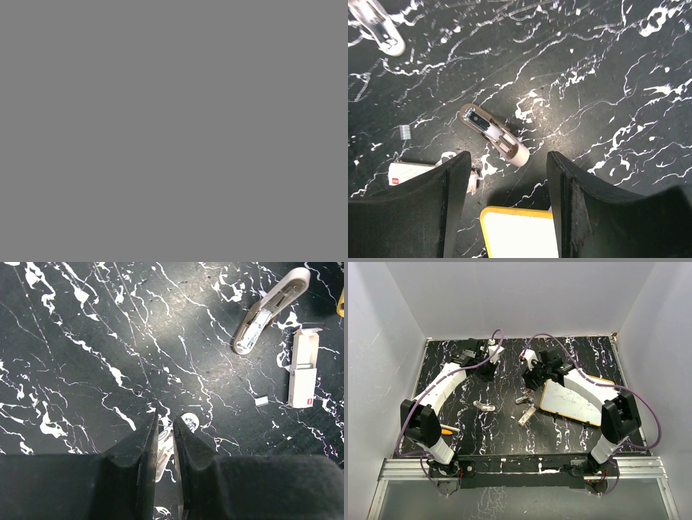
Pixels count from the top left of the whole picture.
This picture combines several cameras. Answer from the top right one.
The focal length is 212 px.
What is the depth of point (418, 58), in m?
0.267
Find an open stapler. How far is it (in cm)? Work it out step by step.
Pixel: (494, 134)
Edge pixels: (488, 141), (503, 124)
Apparent span = sqrt((503 - 488)**2 + (141 - 124)**2) = 23 px
Actual span ~ 2.8 cm
Distance = focal length * actual span / apparent span = 212 * 2.8 / 23 = 25.8 cm
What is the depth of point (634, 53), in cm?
26.9
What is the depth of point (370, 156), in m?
0.276
